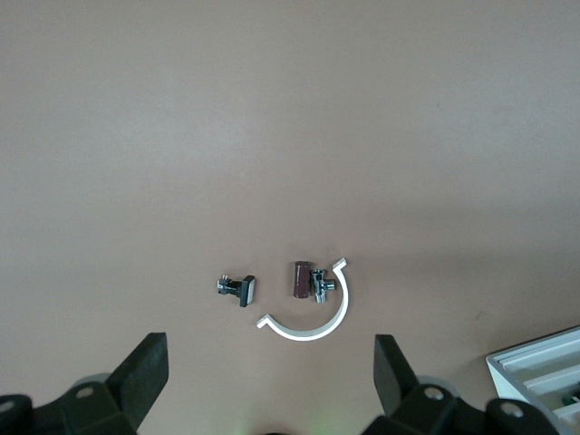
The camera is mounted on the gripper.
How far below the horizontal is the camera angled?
About 81 deg.
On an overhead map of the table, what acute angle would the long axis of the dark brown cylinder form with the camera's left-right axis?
About 90 deg.
